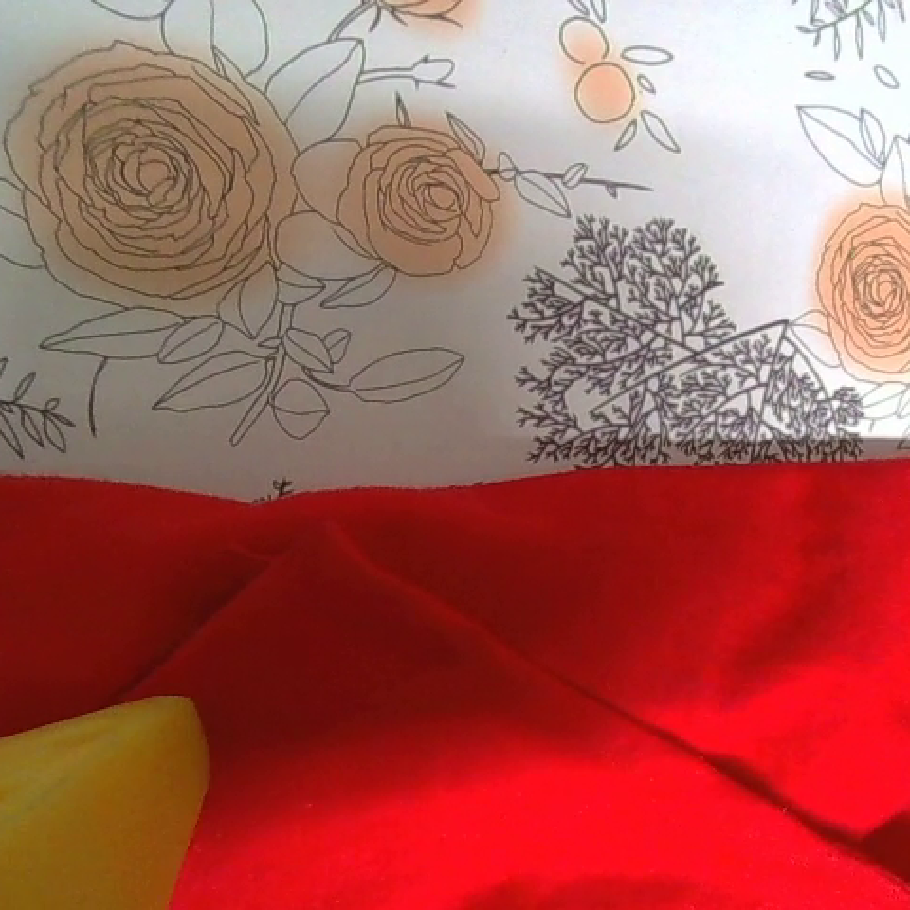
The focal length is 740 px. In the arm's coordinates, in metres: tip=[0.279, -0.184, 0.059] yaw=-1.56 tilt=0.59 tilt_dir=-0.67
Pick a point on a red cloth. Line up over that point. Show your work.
Red cloth: pixel (651, 691)
Where the gripper would land: (510, 673)
Offset right in the image ≈ 0.023 m
Offset up in the image ≈ -0.005 m
Image right, in the arm's axes = (cos(yaw), sin(yaw)) = (cos(-1.56), sin(-1.56)) = (0.011, -1.000)
Image up, in the arm's axes = (-sin(yaw), cos(yaw)) = (1.000, 0.011)
Move = offset right * image right + offset up * image up = 0.023 * (0.011, -1.000) + (-0.005) * (1.000, 0.011) = (-0.005, -0.023) m
Target = tip + move = (0.279, -0.184) + (-0.005, -0.023) = (0.274, -0.207) m
Length of the move = sqrt((-0.005)^2 + (-0.023)^2) = 0.024 m
Already lined up (within 0.02 m)? 0.024 >= 0.02, so no
